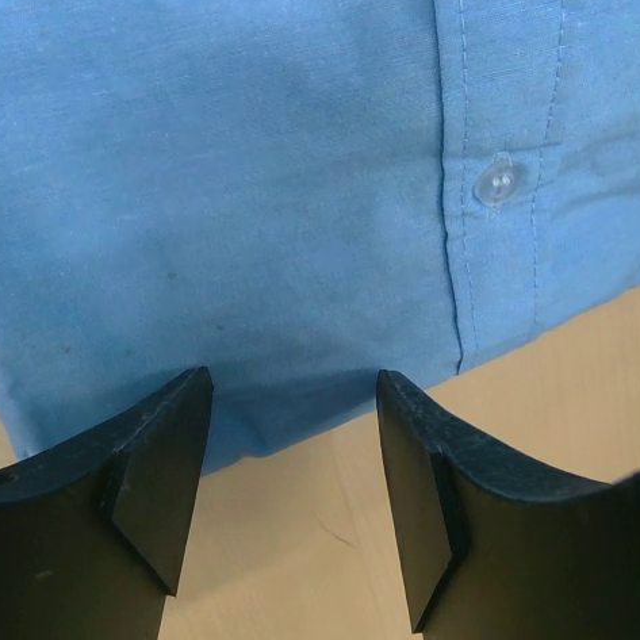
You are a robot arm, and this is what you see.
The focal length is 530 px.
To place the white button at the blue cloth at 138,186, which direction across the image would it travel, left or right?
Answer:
left
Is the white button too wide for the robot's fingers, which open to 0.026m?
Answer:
No.
